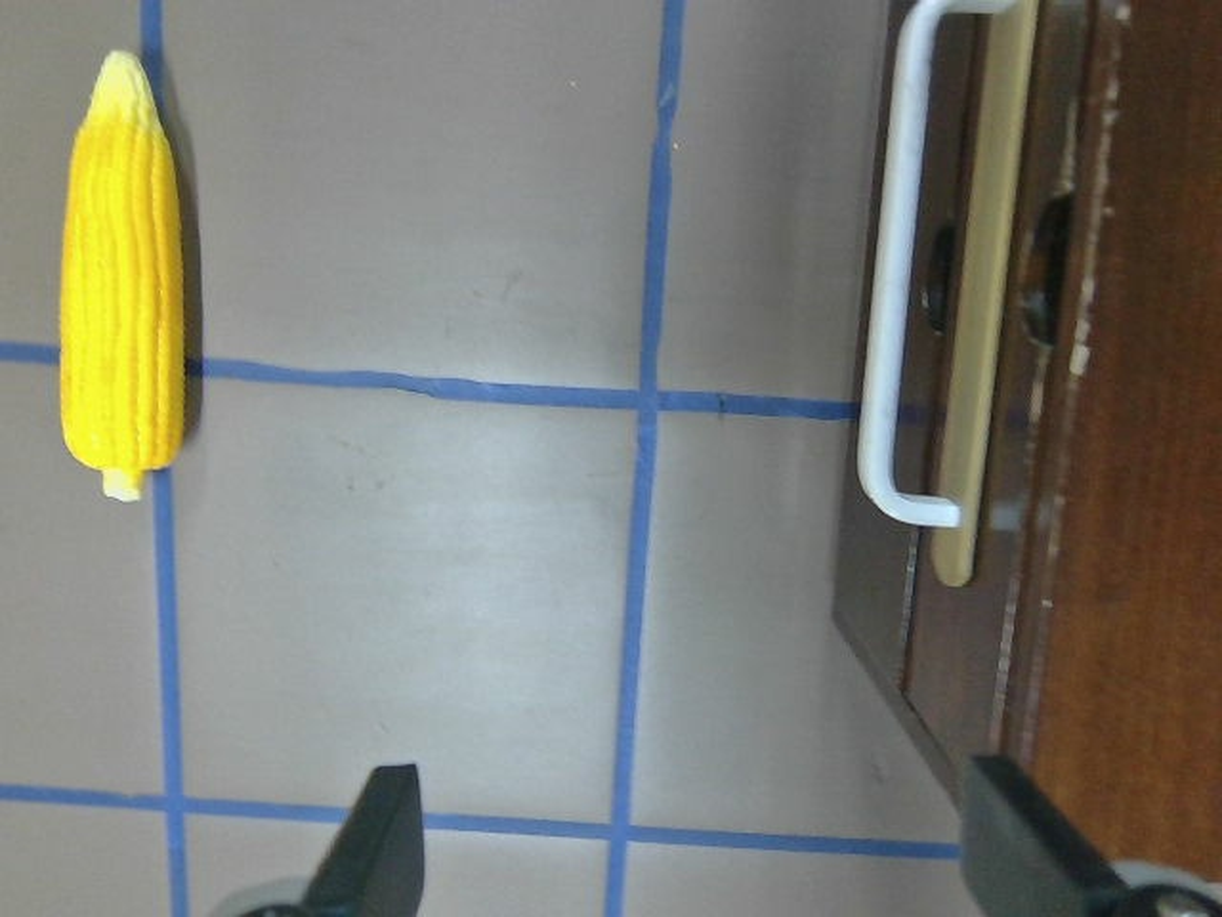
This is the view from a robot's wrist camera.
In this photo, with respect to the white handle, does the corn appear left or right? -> left
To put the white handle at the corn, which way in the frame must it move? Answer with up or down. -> down
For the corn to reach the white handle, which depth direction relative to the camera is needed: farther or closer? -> closer
